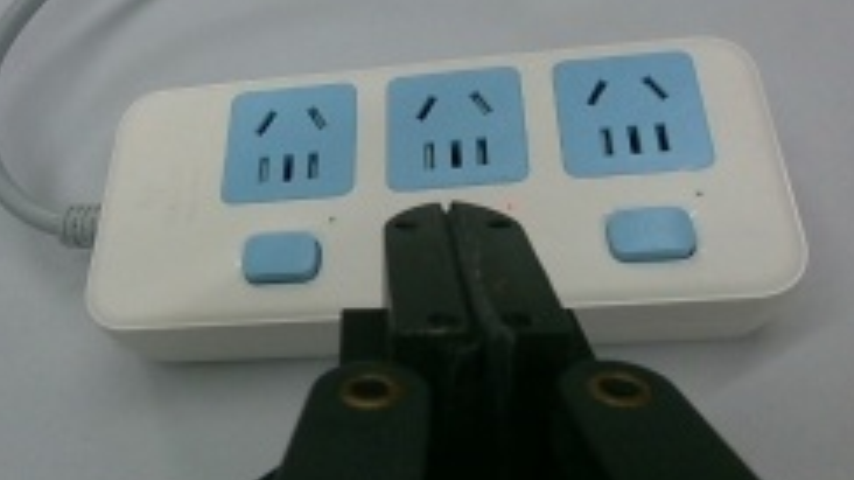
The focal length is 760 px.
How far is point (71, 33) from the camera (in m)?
0.270
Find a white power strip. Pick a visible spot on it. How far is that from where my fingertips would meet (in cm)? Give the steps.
Where the fingertips would meet: pixel (449, 264), depth ≈ 11.4 cm
White power strip: pixel (610, 141), depth ≈ 18.1 cm
Forward = object depth - fingertip depth = 18.1 - 11.4 = 6.7 cm
Right of the fingertips ≈ 4.4 cm
Down from the fingertips ≈ -2.5 cm
Distance = sqrt(forward^2 + right^2 + down^2) = sqrt(6.7^2 + 4.4^2 + (-2.5)^2) = 8.4 cm
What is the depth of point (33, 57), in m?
0.267
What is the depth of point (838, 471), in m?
0.168
